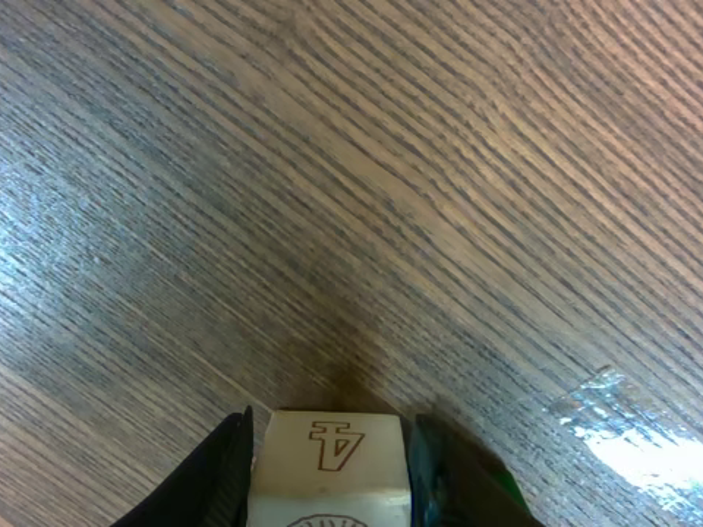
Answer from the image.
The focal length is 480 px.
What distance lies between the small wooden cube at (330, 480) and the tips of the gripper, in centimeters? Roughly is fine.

1

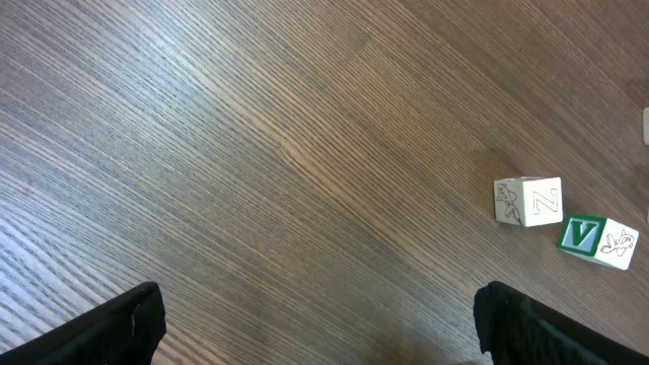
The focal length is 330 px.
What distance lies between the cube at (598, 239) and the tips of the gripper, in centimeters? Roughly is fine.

23

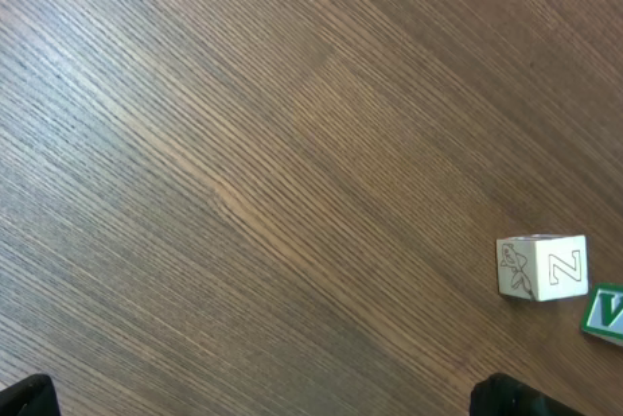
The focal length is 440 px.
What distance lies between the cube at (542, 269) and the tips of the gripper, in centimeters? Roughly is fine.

18

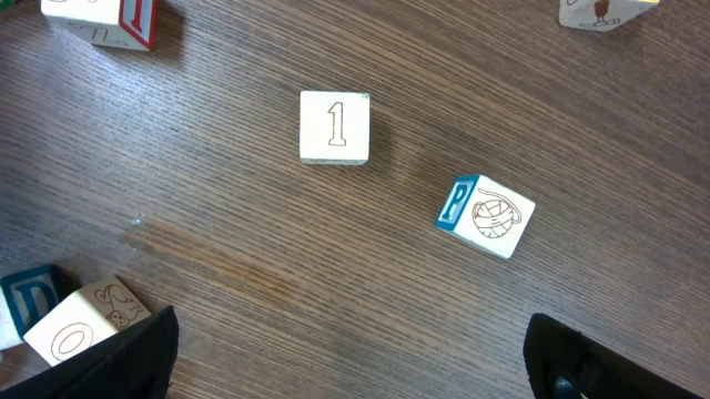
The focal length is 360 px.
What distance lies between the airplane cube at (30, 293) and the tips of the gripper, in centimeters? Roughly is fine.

16

